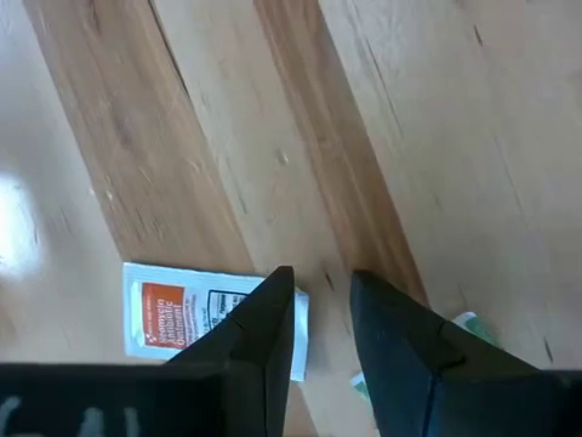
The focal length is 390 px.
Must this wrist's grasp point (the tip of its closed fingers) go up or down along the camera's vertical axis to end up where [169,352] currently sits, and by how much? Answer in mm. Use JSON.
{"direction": "down", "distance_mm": 22}

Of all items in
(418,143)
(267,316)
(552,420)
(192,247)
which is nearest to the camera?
(552,420)

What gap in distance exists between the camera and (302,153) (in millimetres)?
104

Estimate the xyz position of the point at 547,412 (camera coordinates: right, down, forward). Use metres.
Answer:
(0.025, 0.019, 0.037)

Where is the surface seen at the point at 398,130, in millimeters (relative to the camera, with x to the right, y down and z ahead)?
(26, -22, 96)

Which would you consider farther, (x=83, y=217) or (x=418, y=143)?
(x=83, y=217)

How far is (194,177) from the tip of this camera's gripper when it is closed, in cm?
5.0

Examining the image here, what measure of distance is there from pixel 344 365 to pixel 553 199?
0.07 meters

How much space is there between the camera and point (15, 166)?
0.429 feet

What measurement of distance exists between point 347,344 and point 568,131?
0.07 metres

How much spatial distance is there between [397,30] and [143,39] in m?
0.07

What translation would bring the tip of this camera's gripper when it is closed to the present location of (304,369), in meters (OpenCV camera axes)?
(-0.007, 0.022, 0.001)

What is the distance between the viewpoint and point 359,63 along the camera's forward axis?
0.318 ft

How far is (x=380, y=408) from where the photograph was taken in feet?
0.27

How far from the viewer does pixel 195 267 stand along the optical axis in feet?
0.38

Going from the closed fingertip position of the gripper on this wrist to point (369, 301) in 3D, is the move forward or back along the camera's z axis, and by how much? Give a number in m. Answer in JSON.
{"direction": "back", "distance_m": 0.023}

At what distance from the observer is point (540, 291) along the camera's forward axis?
0.09 metres

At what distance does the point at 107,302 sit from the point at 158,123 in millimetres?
60

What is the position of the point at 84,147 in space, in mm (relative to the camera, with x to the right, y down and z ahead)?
(-64, -22, 122)

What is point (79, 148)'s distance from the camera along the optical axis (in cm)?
12.3

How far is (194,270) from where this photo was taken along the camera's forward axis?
0.12m

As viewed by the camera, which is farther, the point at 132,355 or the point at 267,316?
the point at 132,355

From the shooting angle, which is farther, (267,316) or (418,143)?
(418,143)

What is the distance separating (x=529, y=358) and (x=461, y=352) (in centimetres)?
4.7

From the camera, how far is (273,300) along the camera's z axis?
0.08 meters

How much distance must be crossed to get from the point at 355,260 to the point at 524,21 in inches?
2.64

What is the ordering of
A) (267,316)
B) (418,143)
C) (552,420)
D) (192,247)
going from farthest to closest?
(192,247) → (418,143) → (267,316) → (552,420)
